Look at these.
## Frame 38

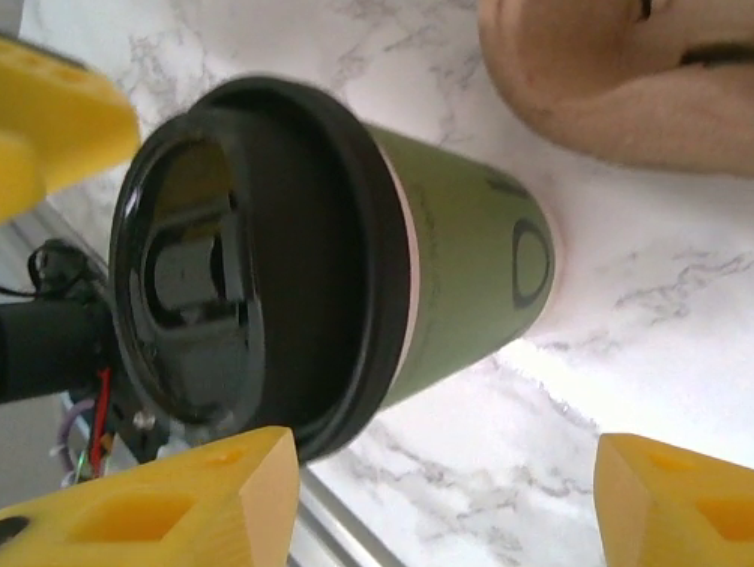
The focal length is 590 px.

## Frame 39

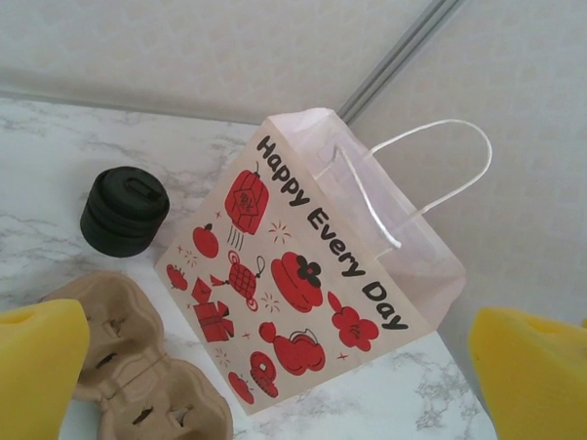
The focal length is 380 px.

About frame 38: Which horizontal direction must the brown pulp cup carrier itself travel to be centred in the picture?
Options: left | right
left
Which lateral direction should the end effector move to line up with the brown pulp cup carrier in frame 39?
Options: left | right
left
